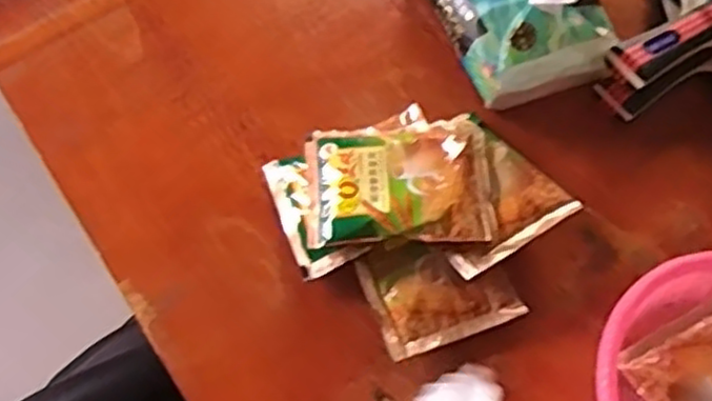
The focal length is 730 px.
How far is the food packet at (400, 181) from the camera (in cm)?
46.4
